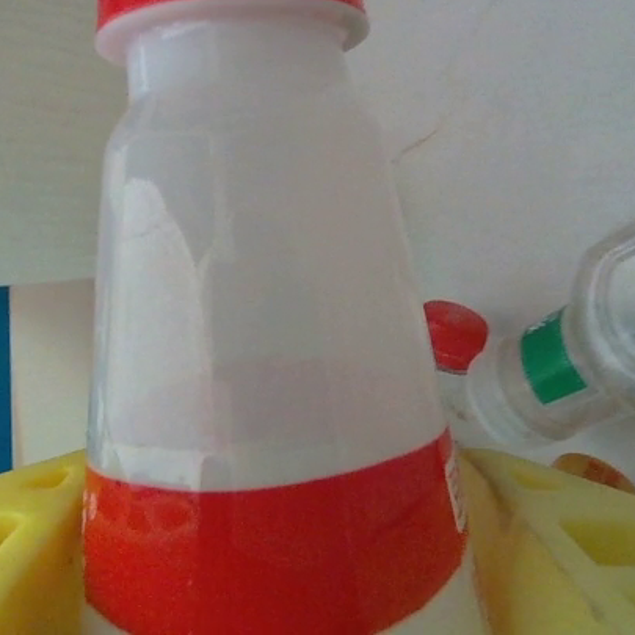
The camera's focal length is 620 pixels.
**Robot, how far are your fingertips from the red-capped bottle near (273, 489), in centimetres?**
About 3.4 cm straight-line.

